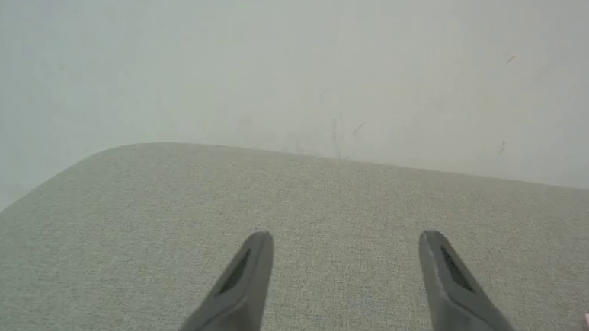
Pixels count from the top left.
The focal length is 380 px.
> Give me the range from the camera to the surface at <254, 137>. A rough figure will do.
64cm
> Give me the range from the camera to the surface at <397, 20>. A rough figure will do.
50cm
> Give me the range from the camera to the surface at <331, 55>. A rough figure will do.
55cm
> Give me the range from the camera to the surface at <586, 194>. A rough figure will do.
37cm
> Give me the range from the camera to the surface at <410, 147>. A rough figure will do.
58cm
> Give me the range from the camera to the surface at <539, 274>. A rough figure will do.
24cm
